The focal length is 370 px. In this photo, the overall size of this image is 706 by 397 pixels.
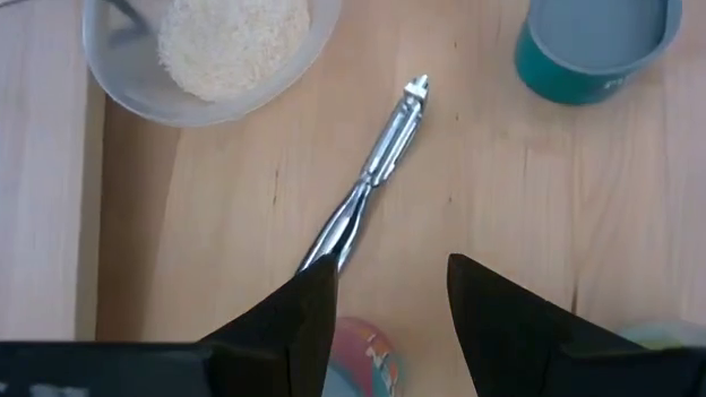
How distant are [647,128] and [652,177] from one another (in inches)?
1.02

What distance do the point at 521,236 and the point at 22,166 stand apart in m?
0.277

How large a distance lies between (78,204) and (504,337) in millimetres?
214

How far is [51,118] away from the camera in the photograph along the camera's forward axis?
0.210 m

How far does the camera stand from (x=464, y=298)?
91 mm

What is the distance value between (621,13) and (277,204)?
0.203 meters

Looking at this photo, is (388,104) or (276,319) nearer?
(276,319)

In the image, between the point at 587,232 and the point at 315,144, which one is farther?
the point at 315,144

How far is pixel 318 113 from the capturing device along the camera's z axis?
8.92 inches

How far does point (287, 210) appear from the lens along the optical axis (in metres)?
0.217

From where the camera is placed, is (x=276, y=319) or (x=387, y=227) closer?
(x=276, y=319)

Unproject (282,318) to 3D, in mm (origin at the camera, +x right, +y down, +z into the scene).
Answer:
(-13, 22, 66)

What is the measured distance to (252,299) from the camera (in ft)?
0.687

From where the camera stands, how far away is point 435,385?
0.590ft

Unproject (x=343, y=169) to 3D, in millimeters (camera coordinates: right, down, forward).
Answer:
(-6, -17, 215)

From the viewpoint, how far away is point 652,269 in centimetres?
17.1

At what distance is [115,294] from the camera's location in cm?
22.8

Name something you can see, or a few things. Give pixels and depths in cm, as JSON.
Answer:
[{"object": "peeler", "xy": [371, 177], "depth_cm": 20.2}]
